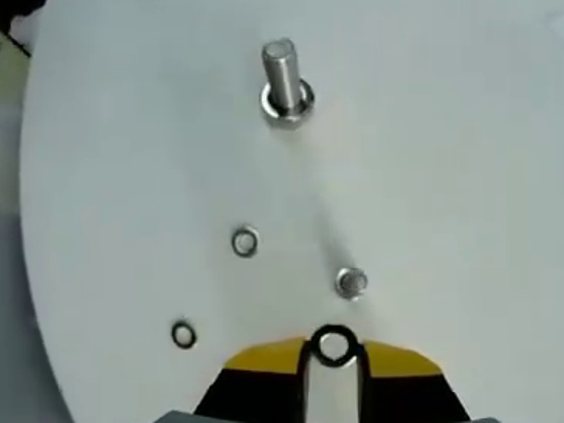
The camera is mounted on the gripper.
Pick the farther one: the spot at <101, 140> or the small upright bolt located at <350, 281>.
The spot at <101, 140> lies farther out.
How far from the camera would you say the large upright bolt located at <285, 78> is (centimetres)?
Its depth is about 17.8 cm.
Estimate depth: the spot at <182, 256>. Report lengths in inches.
Depth: 8.4 in.
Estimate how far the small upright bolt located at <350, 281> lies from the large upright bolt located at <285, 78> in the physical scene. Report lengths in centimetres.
It's about 12.7 cm.
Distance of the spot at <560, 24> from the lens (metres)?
That's 0.222 m.
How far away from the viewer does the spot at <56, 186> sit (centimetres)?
About 24.2 cm.
